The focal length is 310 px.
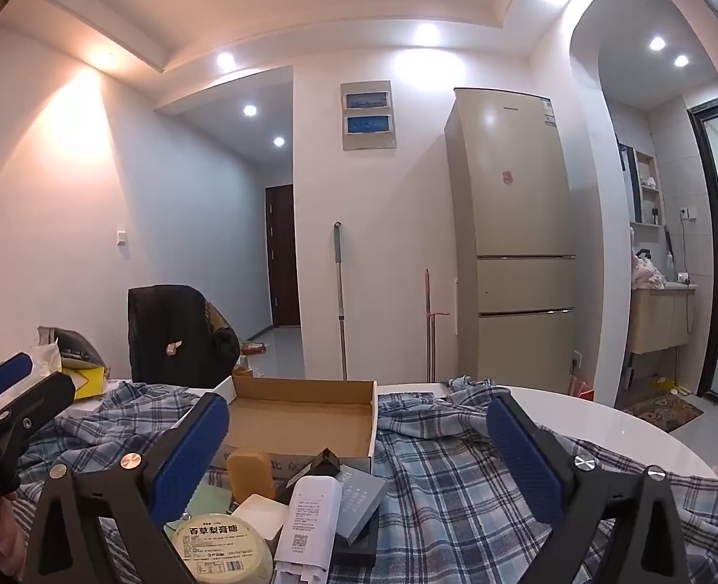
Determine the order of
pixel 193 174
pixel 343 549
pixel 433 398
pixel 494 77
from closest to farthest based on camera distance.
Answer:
pixel 343 549 → pixel 433 398 → pixel 494 77 → pixel 193 174

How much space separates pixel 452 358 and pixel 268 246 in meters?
3.575

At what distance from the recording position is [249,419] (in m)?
0.400

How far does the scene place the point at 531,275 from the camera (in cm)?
122.1

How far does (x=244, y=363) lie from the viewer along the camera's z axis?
2.331 m

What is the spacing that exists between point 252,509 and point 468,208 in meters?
1.390

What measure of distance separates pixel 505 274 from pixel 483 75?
4.815 feet

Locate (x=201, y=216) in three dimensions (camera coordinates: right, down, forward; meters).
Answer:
(-1.600, -0.788, 2.789)

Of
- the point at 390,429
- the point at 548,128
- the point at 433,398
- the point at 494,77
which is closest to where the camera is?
the point at 390,429

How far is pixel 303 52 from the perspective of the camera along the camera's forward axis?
65.41 inches

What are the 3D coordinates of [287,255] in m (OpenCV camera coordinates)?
(-1.075, -0.546, 4.519)

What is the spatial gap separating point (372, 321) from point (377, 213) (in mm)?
631

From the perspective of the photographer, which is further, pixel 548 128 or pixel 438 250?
pixel 438 250

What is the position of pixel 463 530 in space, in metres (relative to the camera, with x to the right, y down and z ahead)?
(0.091, 0.202, 0.193)

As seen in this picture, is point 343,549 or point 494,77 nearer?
point 343,549

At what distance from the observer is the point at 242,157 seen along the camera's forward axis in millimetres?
3693

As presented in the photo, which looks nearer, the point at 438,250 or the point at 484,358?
the point at 484,358

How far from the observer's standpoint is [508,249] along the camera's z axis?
122.5 centimetres

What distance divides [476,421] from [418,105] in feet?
6.266

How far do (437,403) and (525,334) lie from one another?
1.061m

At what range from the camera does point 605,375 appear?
1.284 metres

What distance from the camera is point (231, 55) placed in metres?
1.529

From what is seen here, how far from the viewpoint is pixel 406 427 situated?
1.242 ft
